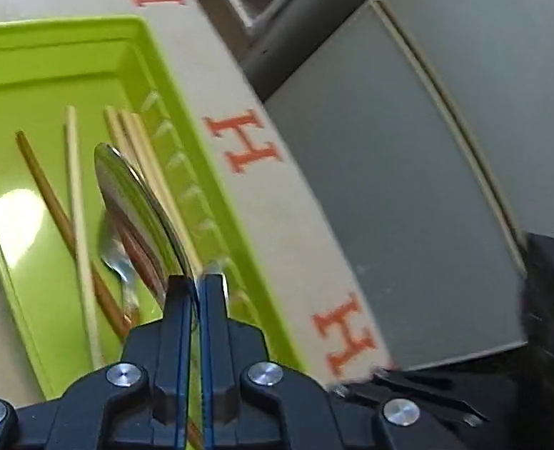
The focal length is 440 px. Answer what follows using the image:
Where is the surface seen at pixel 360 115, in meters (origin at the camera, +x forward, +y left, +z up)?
(0.647, -0.131, 0.162)

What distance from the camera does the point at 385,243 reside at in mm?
688

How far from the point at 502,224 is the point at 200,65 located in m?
0.46

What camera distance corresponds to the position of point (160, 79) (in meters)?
0.23

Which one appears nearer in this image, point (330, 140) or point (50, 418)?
point (50, 418)

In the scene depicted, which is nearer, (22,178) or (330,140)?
(22,178)

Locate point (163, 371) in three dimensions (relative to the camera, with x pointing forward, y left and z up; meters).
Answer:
(0.085, 0.022, -0.030)

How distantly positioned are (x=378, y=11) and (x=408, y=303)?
447 millimetres

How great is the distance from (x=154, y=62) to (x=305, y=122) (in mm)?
515

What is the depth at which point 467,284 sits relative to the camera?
1.990 ft

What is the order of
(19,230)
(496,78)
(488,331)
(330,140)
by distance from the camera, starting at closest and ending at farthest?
1. (19,230)
2. (496,78)
3. (488,331)
4. (330,140)

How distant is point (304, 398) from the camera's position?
0.258 feet

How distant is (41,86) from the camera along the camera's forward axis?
221 mm

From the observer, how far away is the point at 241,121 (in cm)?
30.7

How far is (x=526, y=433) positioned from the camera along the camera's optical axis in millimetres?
117

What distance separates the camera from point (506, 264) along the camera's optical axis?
558 millimetres

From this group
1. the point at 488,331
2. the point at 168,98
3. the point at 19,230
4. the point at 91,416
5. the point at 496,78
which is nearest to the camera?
the point at 91,416

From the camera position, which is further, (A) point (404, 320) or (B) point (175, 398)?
(A) point (404, 320)

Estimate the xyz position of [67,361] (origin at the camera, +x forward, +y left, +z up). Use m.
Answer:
(0.186, 0.096, -0.068)

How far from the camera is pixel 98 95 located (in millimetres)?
244

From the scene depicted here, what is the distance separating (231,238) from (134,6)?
200 mm

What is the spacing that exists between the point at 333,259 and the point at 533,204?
368mm

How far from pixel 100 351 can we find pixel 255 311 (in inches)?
3.15
